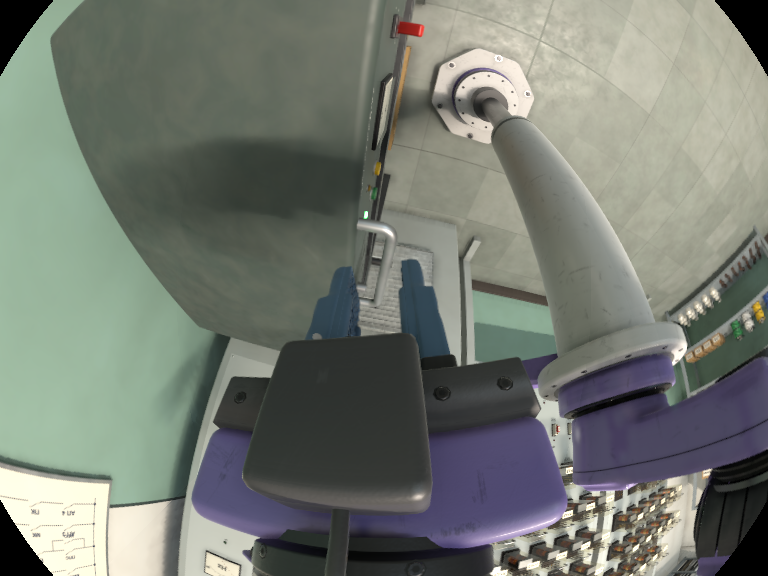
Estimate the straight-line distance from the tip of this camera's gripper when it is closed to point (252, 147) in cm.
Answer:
15.5

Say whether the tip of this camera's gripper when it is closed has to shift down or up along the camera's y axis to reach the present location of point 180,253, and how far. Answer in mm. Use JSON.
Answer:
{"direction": "up", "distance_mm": 49}

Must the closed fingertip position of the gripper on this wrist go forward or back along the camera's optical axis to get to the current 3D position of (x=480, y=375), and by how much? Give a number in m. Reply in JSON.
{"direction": "back", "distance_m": 0.091}

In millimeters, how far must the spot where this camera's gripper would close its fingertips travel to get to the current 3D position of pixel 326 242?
125

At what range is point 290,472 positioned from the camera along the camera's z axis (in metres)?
0.03

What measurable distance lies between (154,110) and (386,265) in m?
0.29

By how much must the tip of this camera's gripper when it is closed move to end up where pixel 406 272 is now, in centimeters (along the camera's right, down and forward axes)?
(1.4, -0.5, -2.1)

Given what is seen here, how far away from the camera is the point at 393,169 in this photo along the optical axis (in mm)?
1075

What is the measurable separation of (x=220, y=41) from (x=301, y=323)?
40.5 cm

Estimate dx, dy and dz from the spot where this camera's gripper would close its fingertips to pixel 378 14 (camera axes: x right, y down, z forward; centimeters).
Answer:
(-0.1, -15.7, -6.3)

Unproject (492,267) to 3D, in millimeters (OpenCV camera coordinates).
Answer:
(648, -122, 1485)

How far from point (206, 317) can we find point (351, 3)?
2.001 feet

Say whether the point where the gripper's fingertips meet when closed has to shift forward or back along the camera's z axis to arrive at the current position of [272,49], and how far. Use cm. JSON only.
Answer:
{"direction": "back", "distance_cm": 4.7}

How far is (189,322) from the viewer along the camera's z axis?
26.91 inches

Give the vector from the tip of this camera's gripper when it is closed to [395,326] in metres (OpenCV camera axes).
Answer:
(0.042, 0.136, 0.745)

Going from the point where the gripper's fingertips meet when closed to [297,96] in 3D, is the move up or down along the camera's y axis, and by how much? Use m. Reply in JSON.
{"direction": "up", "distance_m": 0.129}

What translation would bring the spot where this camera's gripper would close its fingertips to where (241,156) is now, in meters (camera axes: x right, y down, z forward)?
(-0.119, -0.109, 0.026)

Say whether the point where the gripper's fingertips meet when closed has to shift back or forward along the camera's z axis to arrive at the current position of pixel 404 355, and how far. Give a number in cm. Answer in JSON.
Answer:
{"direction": "back", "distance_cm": 10.8}

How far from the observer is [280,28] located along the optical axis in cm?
9.9

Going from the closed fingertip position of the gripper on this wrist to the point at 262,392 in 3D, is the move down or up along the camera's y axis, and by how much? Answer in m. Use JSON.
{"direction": "down", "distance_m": 0.035}
